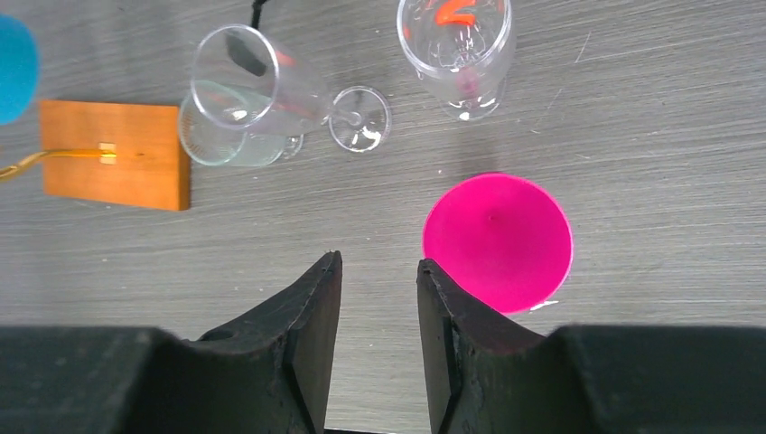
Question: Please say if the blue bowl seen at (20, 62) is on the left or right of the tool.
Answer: left

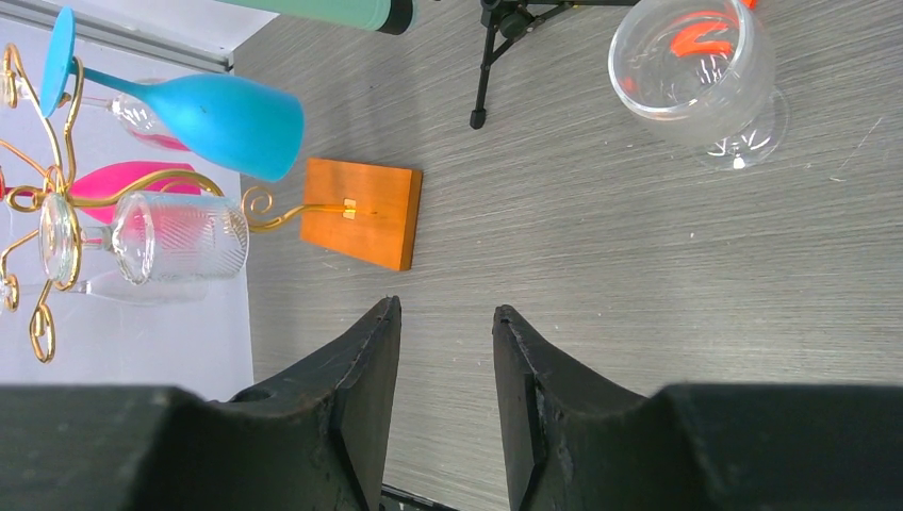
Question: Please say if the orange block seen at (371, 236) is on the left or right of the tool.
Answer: left

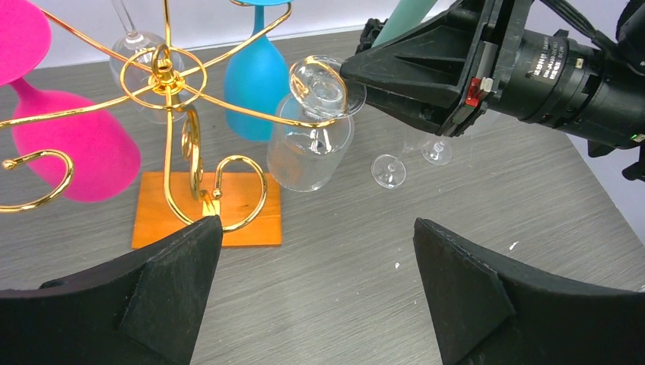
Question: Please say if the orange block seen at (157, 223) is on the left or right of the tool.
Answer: left

